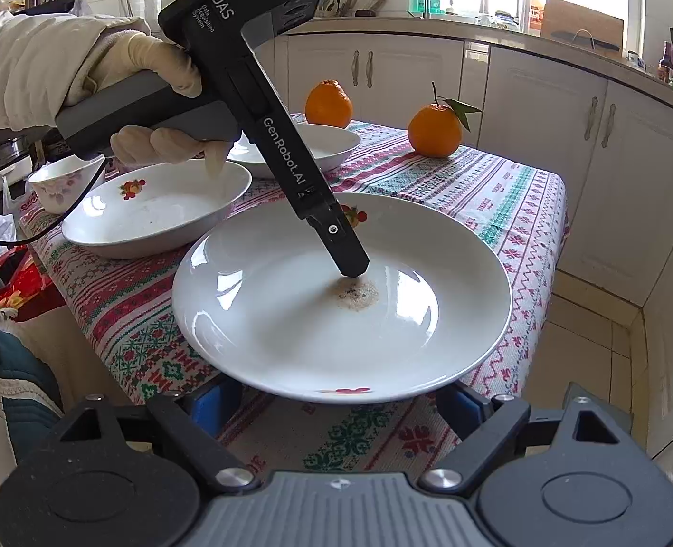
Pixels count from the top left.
The surface at (328, 478) and the surface at (181, 360): which one is nearer to the camera?
[A] the surface at (328, 478) [B] the surface at (181, 360)
Answer: [A]
Compute the norm of the vector from the surface at (328, 478) to the surface at (368, 14).
[A] 4071 millimeters [B] 1906 millimeters
Answer: [B]
Given the surface at (441, 315) and the surface at (368, 14), return the one farther from the camera.
[A] the surface at (368, 14) [B] the surface at (441, 315)
Answer: [A]
What's the camera's distance to the surface at (453, 316)?
[A] 168 millimeters [B] 85 millimeters [C] 43 millimeters [D] 22 millimeters
Answer: [A]
